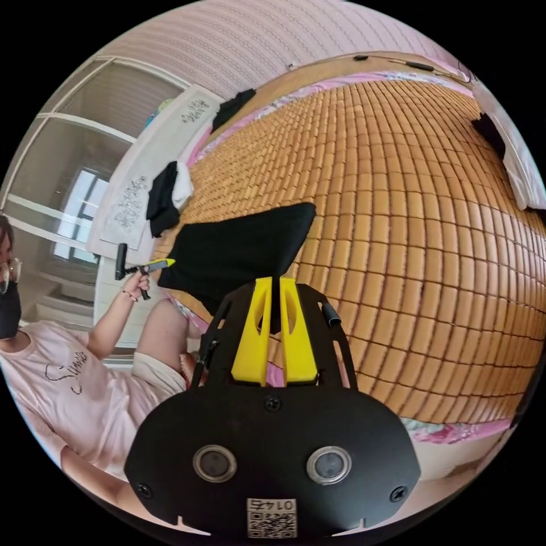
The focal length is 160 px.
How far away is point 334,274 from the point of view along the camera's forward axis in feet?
0.73

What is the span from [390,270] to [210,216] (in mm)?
535

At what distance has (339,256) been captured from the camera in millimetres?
224

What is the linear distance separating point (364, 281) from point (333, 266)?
52mm

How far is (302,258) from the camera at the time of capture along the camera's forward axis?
0.26 metres

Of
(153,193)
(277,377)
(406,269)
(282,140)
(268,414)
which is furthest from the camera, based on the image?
(153,193)

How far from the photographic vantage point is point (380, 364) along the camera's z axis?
6.31 inches

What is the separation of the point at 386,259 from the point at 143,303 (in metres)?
1.83

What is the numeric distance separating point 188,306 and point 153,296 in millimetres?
1246

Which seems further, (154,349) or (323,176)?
(154,349)

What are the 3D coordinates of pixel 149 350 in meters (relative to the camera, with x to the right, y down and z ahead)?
(-0.442, 0.253, 0.430)

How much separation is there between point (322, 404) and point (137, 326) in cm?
192.2

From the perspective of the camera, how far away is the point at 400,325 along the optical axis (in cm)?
15.7

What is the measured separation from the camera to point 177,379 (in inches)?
15.59

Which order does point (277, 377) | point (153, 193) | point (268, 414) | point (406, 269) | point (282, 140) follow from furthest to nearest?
point (153, 193) > point (282, 140) > point (277, 377) > point (406, 269) > point (268, 414)

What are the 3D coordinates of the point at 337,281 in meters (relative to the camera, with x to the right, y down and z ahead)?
(0.090, 0.004, 0.219)

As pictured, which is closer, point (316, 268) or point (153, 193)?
point (316, 268)

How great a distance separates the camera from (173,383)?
1.242 feet

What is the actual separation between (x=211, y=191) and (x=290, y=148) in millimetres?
357

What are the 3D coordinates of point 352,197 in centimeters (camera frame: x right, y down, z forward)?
(12.9, -13.4, 22.6)

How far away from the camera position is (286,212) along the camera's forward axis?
0.28m

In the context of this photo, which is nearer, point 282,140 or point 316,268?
point 316,268

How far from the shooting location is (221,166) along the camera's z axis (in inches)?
22.77
